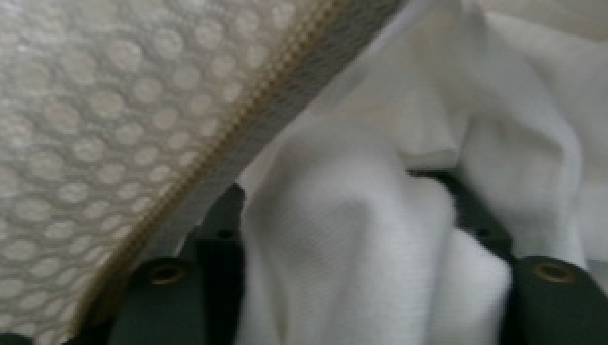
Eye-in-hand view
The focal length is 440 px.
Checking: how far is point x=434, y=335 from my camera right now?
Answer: Roughly 7.0 cm from the viewpoint.
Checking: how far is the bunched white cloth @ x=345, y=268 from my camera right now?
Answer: The camera is 7.1 cm from the bunched white cloth @ x=345, y=268.
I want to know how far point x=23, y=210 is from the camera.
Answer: Around 6.3 cm.
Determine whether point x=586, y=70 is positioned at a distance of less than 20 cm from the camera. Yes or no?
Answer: Yes
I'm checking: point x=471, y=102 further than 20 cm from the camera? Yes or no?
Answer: No
